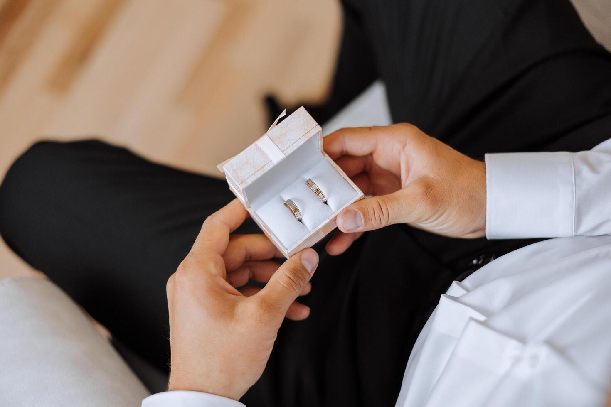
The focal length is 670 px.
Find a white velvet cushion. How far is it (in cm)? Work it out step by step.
Position in the image: (306, 204)
Edge pixels: (270, 229), (343, 178)
Apparent size = sqrt((343 - 270)^2 + (229 - 178)^2) = 89 px
Real size ≈ 6.8 cm
Distance from the camera = focal length * real size / apparent size = 670 * 6.8 / 89 = 51.2 cm
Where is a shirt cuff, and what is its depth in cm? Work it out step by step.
Position in the image: (530, 195)
Edge pixels: (486, 202), (574, 187)
Apparent size = sqrt((574 - 486)^2 + (202 - 187)^2) = 89 px
Real size ≈ 6.8 cm
Distance from the camera = focal length * real size / apparent size = 670 * 6.8 / 89 = 51.2 cm
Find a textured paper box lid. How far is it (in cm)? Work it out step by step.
Position in the image: (269, 150)
Edge pixels: (228, 182), (312, 118)
Apparent size = sqrt((312 - 228)^2 + (182 - 118)^2) = 106 px
Real size ≈ 7.4 cm
Distance from the camera = focal length * real size / apparent size = 670 * 7.4 / 106 = 46.8 cm
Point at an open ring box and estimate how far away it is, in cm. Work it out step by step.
Position in the image: (288, 181)
Edge pixels: (269, 128), (313, 243)
Apparent size = sqrt((313 - 269)^2 + (243 - 128)^2) = 123 px
Real size ≈ 9.3 cm
Distance from the camera = focal length * real size / apparent size = 670 * 9.3 / 123 = 50.7 cm
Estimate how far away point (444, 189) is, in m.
0.506
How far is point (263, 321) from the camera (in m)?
0.448
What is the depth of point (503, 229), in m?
0.513
